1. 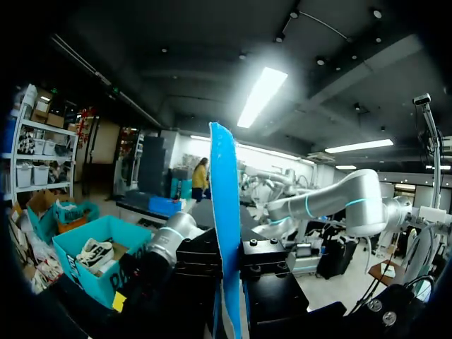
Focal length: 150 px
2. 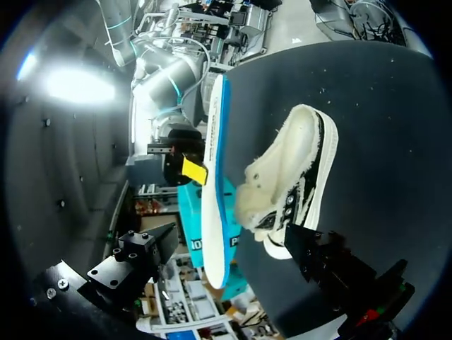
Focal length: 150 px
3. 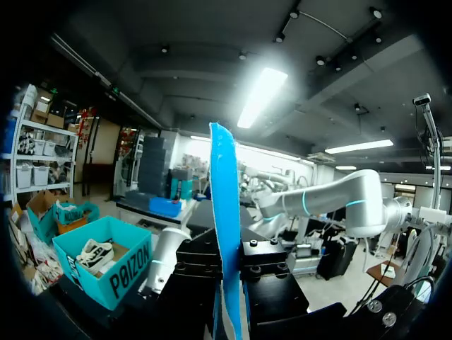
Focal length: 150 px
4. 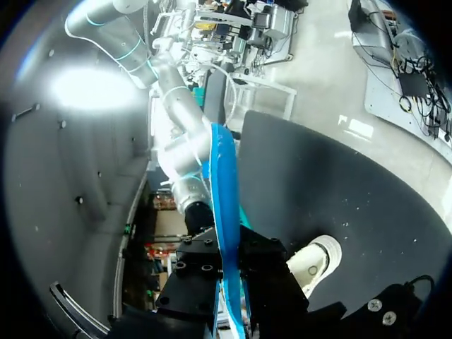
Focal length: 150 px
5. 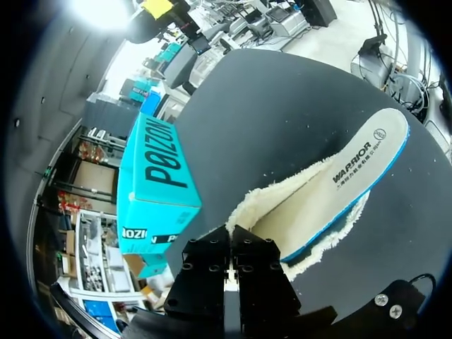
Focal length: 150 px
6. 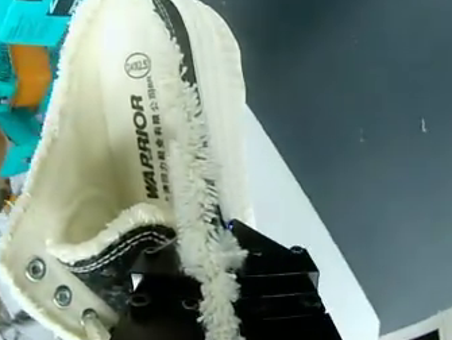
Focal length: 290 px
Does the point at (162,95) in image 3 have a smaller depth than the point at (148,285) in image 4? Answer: no
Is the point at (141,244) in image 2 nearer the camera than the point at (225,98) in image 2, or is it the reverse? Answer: the point at (141,244) in image 2
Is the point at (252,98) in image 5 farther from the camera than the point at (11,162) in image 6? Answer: no
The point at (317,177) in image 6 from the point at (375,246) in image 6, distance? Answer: 0.12 m
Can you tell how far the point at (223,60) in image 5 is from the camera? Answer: 0.45 m
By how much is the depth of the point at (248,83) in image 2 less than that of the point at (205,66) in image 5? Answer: 1.97 m
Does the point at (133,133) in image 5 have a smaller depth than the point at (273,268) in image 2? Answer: no
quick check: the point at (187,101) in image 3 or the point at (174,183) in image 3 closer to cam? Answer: the point at (174,183) in image 3
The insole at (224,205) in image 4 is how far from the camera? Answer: 0.08 m
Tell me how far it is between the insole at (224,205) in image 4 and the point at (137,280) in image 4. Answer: 3.27 m
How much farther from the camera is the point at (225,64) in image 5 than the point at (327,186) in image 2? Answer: 0.24 m
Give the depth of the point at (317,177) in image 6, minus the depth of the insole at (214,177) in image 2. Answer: 0.19 m
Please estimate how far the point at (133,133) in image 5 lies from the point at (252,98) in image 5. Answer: 0.46 m
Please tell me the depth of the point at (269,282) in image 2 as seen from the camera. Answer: 0.32 m
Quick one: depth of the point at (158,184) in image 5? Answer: 0.28 m
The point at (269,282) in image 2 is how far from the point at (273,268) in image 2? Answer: 0.06 m
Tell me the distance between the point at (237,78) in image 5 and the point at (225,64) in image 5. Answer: 0.15 m
